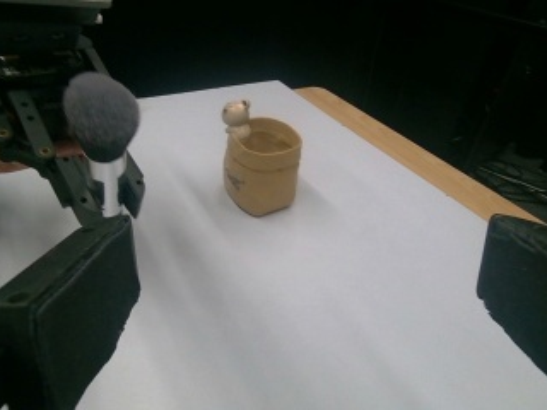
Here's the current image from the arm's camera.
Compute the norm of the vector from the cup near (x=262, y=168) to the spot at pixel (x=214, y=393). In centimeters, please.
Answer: 19.3 cm
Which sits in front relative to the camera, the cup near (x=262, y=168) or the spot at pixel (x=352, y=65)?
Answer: the cup near (x=262, y=168)
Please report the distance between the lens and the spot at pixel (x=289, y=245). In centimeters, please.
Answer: 36.0 cm
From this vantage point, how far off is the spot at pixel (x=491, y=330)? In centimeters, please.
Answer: 30.2 cm
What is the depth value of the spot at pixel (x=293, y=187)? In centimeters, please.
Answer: 38.5 cm
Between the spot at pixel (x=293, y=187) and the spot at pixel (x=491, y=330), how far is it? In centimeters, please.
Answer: 21.5 cm
